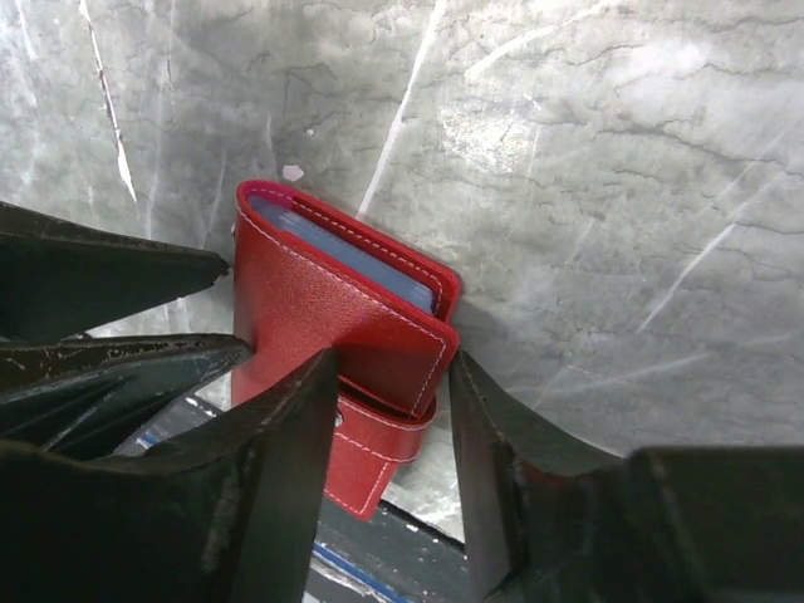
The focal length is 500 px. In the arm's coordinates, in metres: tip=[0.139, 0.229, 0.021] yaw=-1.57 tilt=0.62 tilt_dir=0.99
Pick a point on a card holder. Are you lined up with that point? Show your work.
Card holder: at (303, 302)
Spot straight below the gripper: (393, 360)
Offset right in the picture ≈ -0.023 m
Offset up in the picture ≈ 0.019 m
Picture right, in the arm's axes = (cos(yaw), sin(yaw)) = (cos(-1.57), sin(-1.57)) = (0.001, -1.000)
Picture up, in the arm's axes = (-sin(yaw), cos(yaw)) = (1.000, 0.001)
Move = offset right × picture right + offset up × picture up = -0.023 × (0.001, -1.000) + 0.019 × (1.000, 0.001) = (0.019, 0.023) m
Target = tip + move = (0.139, 0.229) + (0.019, 0.023) = (0.158, 0.252) m
Length of the move = √(0.019² + 0.023²) = 0.030 m
Lined up (within 0.02 m)? 0.030 ≥ 0.02, so no
